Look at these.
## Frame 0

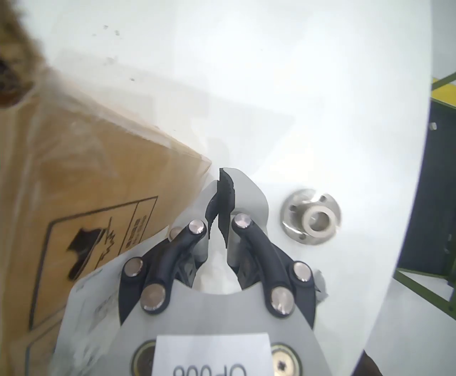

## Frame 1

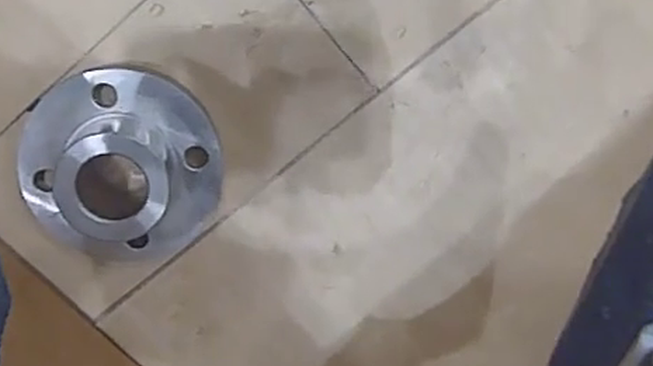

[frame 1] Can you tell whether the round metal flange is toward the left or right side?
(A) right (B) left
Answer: B
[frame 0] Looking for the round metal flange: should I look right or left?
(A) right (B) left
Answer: A
